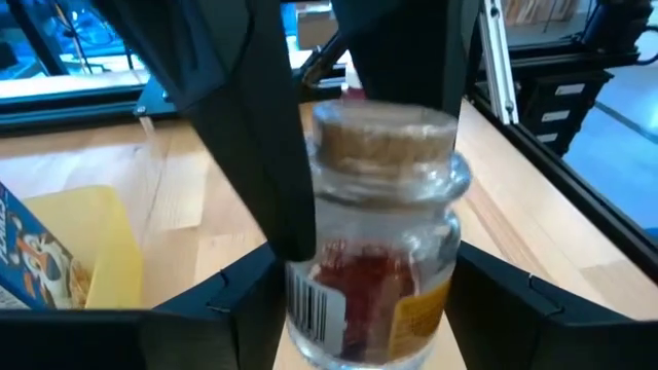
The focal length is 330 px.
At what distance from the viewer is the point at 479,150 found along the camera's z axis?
358 mm

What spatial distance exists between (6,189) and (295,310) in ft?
0.706

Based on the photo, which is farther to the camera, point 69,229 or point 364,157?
point 69,229

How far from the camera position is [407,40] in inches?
3.42

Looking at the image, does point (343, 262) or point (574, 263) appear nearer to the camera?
point (343, 262)

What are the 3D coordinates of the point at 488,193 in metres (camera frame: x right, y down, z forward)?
(0.146, 0.005, 0.309)

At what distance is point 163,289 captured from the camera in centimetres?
24.1

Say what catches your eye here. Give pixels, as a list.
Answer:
- small glass jar (375, 236)

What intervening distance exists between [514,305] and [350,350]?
34 millimetres

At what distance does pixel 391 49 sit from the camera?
0.299 ft

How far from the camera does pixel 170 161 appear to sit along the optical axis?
354mm

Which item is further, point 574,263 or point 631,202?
point 631,202

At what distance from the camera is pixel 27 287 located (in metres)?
0.167

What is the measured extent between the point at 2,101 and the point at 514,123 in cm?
64.2

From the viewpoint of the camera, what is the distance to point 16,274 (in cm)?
16.3

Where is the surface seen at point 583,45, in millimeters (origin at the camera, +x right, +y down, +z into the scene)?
(388, -220, 507)

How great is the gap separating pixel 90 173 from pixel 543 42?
657 mm

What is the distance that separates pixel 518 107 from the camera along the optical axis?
1.679ft
